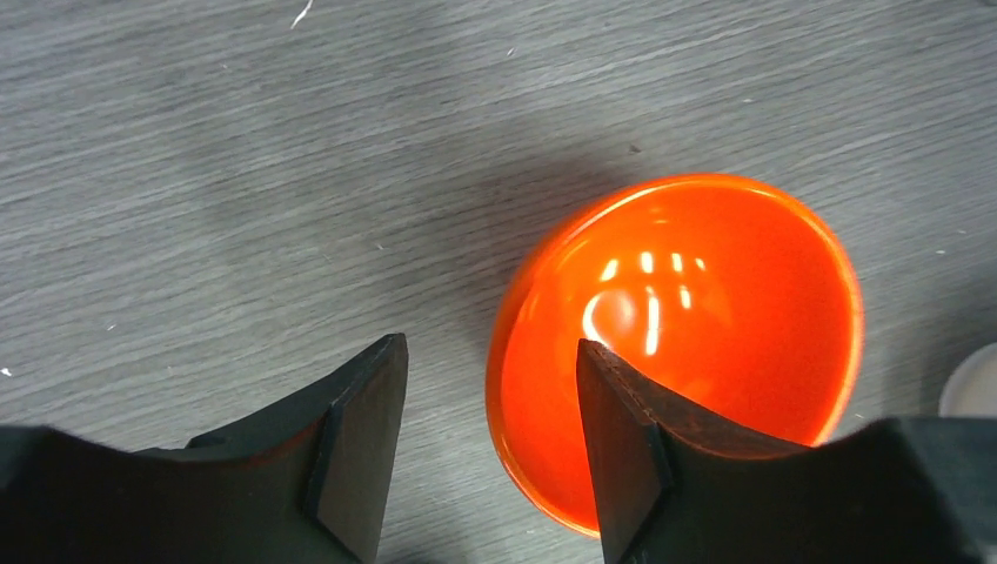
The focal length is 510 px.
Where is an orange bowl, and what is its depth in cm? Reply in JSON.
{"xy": [694, 273], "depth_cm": 16.9}
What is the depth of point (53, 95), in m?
0.15
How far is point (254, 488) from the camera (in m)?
0.06
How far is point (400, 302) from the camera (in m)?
0.18
